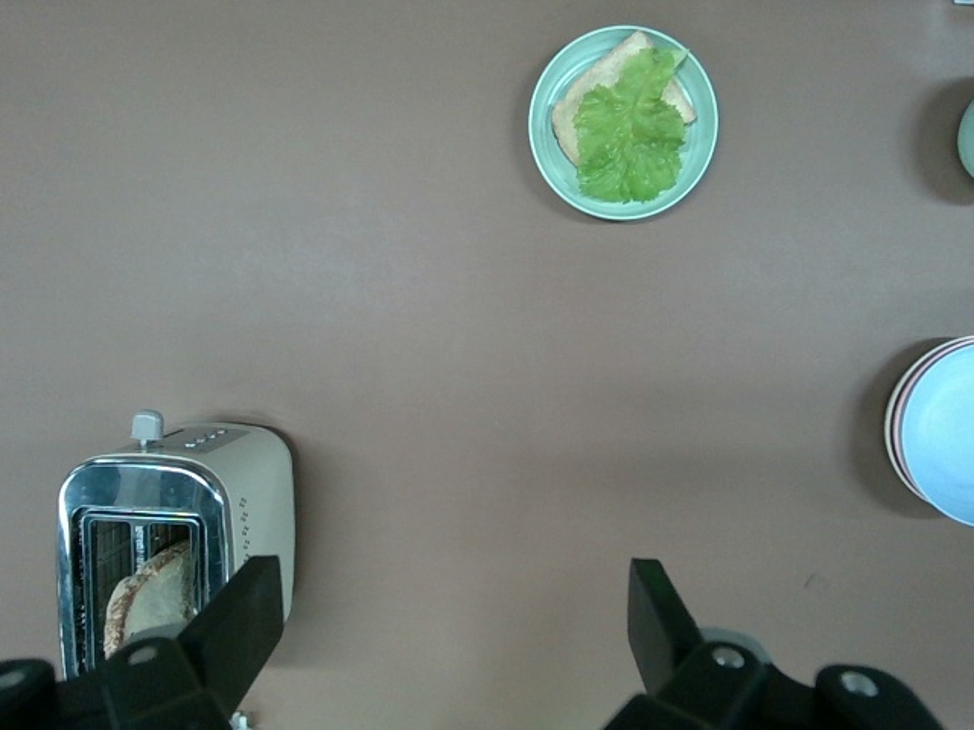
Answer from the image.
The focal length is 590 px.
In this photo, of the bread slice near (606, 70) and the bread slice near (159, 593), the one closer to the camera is the bread slice near (159, 593).
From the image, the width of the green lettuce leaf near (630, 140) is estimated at 109 millimeters.
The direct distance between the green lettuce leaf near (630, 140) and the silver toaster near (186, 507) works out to 550 millimeters.
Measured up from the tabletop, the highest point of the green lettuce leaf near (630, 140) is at 39 millimeters.
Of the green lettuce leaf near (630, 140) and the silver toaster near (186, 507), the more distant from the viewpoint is the green lettuce leaf.
